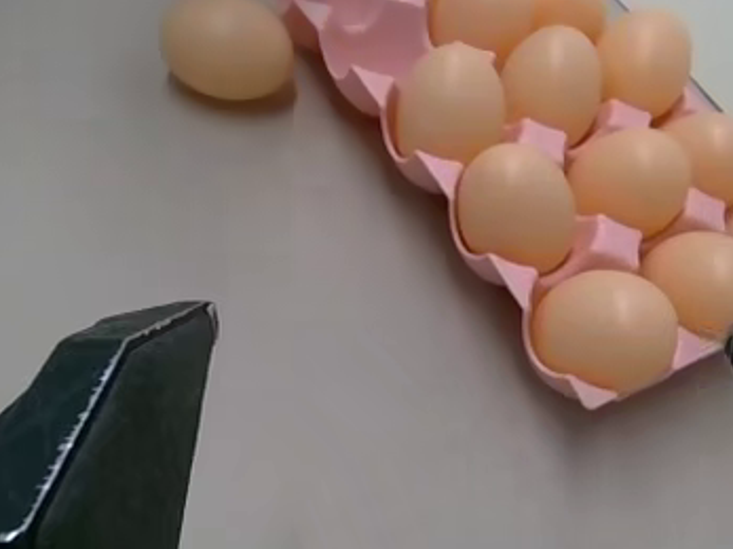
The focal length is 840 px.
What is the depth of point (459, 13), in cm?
31.9
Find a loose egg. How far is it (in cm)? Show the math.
Position in the image: (231, 45)
Opposite edges: (161, 46), (292, 46)
Span in pixels = 292 - 161 = 131 px
True span ~ 4.8 cm
Depth = focal length * true span / span in pixels = 840 * 4.8 / 131 = 30.8 cm
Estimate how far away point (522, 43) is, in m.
0.310
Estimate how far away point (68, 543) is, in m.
0.060
